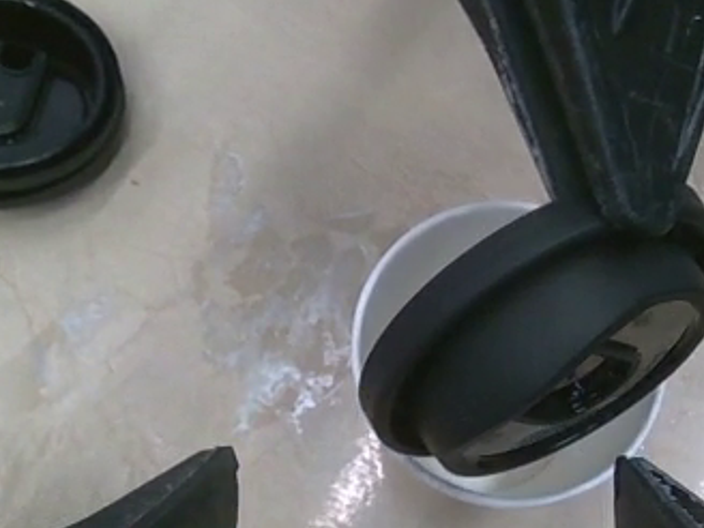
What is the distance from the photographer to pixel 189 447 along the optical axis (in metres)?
0.32

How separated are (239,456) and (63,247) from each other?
111 millimetres

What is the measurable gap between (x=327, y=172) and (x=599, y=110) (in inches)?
8.56

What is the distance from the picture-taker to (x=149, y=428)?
320mm

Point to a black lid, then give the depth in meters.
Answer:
(531, 346), 0.149 meters

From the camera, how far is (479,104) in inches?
14.23

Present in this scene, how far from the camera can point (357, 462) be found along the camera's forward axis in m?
0.31

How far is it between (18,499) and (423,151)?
8.07 inches

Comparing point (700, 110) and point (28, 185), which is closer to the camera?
point (700, 110)

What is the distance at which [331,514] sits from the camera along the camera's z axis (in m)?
0.30

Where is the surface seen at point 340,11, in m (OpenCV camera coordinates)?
(-0.004, -0.110, 0.383)

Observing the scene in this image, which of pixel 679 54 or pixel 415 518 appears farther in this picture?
pixel 415 518

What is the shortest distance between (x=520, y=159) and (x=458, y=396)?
214 mm

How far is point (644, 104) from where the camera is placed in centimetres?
14.7

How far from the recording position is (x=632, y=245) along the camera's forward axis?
15.3 cm

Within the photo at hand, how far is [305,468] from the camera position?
1.017 ft

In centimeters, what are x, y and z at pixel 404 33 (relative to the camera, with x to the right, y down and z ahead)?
(2.4, -10.0, 37.7)

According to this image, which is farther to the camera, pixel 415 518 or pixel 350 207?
pixel 350 207
